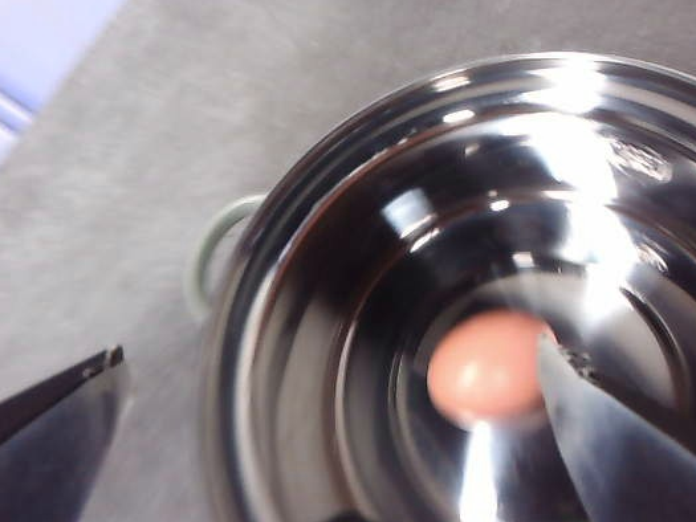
<question>Is the egg at pixel (488, 366) nearer than 6 inches to the camera or not? (Y/N)</question>
<answer>N</answer>
<question>How far from the point at (226, 82) is the egg at pixel (488, 366)?</question>
<answer>about 14.9 inches</answer>
<question>The point at (610, 440) — depth?</question>
<answer>about 4.2 inches</answer>
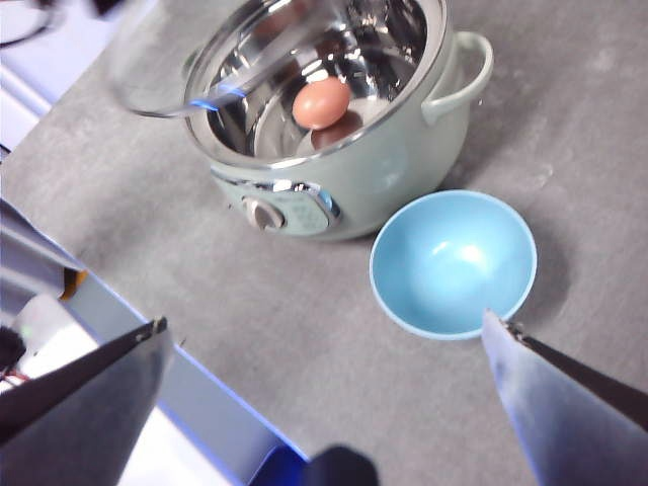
<question>Is the egg at pixel (320, 102) nearer than 7 inches to the camera or not? (Y/N)</question>
<answer>N</answer>
<question>How far from the egg at pixel (320, 102) is the point at (47, 49)?</question>
<answer>about 48.9 inches</answer>
<question>The point at (243, 49) — depth?</question>
<answer>about 17.7 inches</answer>
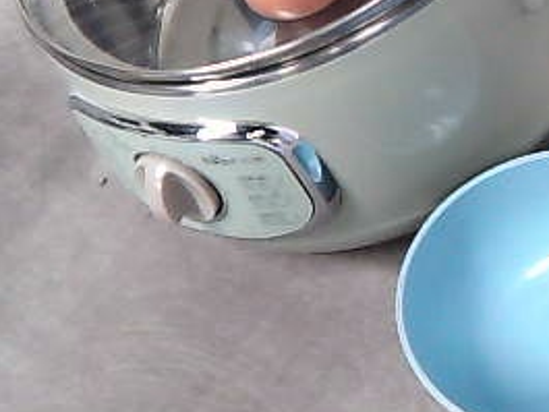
<question>Is the point at (247, 342) nearer than 8 inches to the camera or not? (Y/N)</question>
<answer>N</answer>
<question>How far from the point at (245, 133) is the point at (458, 5)?</question>
<answer>about 3.4 inches</answer>
<question>The point at (245, 133) — depth?</question>
<answer>about 13.7 inches</answer>
